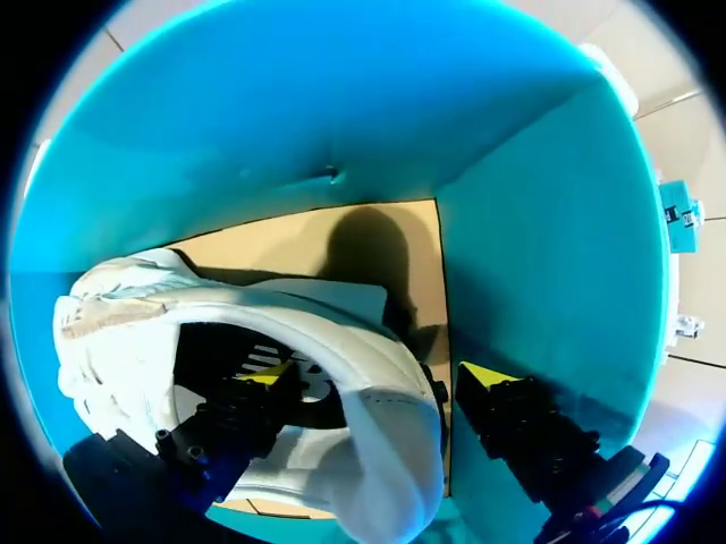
Prompt: Report the depth value at point 461,235.
Response: around 126 mm

Prompt: Depth order question: does the box wall @ 533,227 come after point 366,262 going away from the camera?
Response: no

Prompt: What's the depth of point 444,221 in this frame?
Response: around 145 mm

Prompt: Could you tell me how far apart point 499,197 and point 461,235 really are?
Response: around 41 mm

